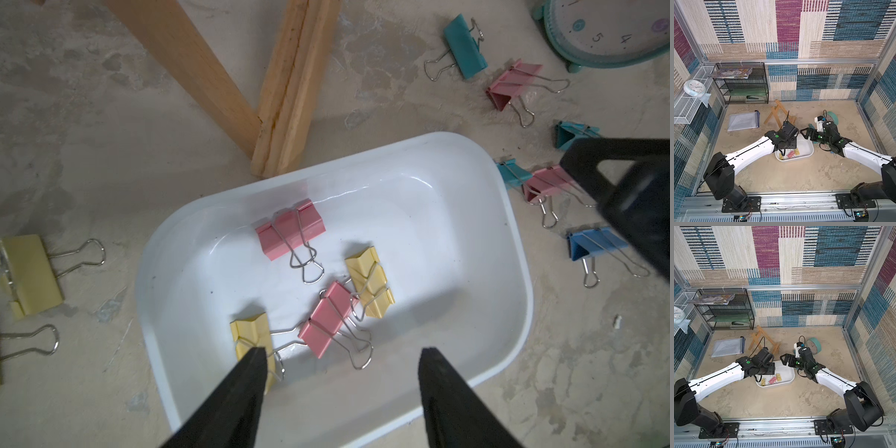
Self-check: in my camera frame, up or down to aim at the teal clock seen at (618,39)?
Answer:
Up
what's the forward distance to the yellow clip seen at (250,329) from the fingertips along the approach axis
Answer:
67 mm
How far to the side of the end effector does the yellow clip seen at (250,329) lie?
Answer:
70 mm to the left
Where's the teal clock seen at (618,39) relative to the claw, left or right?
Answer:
Right
